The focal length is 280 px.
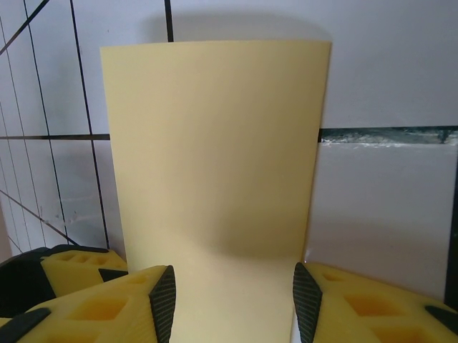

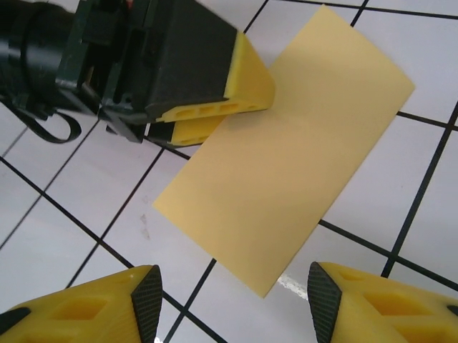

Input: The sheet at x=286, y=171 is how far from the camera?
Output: 193 millimeters
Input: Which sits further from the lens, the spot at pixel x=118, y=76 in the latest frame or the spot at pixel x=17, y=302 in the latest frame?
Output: The spot at pixel x=17, y=302 in the latest frame
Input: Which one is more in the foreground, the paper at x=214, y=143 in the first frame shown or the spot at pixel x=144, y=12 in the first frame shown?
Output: The paper at x=214, y=143 in the first frame shown
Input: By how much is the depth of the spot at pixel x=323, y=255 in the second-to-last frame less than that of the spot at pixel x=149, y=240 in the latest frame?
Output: 140 millimeters
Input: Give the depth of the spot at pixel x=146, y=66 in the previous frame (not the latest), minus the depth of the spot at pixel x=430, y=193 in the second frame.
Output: -72 millimeters
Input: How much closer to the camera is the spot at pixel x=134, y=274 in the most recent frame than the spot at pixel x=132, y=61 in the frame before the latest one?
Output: 30 millimeters
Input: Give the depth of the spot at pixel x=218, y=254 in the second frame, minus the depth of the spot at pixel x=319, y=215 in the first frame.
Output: 101 millimeters
